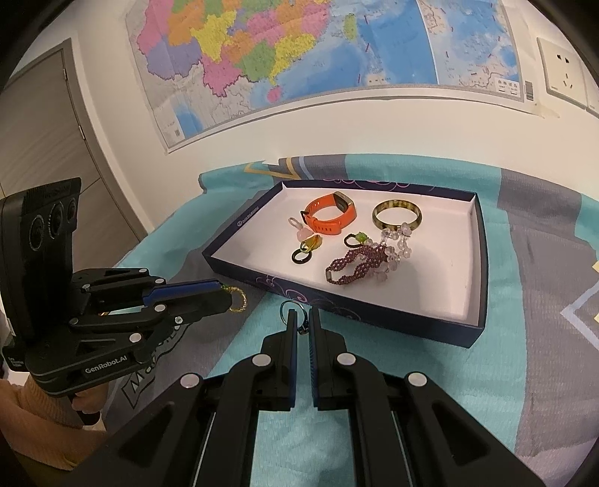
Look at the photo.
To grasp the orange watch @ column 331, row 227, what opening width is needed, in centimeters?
Probably around 6.2 cm.
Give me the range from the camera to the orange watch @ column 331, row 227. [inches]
It's about 10.2 in away.
